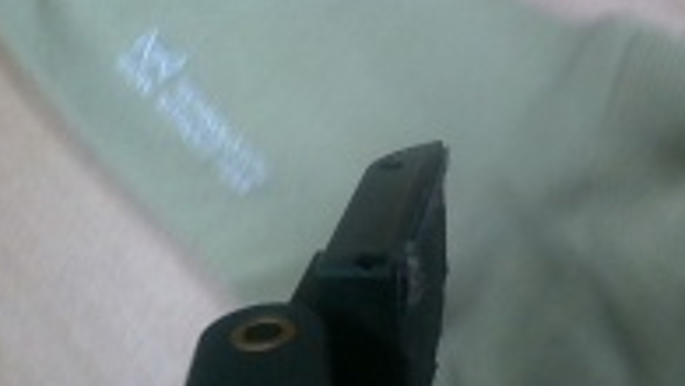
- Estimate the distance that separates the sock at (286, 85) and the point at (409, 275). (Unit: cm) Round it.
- approx 8 cm
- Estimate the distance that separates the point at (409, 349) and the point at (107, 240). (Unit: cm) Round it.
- approx 9 cm
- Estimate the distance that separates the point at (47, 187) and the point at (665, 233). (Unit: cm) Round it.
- approx 11 cm
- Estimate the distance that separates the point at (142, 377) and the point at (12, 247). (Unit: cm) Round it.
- approx 4 cm
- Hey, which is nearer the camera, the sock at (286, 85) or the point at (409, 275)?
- The point at (409, 275) is nearer.
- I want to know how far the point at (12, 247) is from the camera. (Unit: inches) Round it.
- I'd say 6 in.
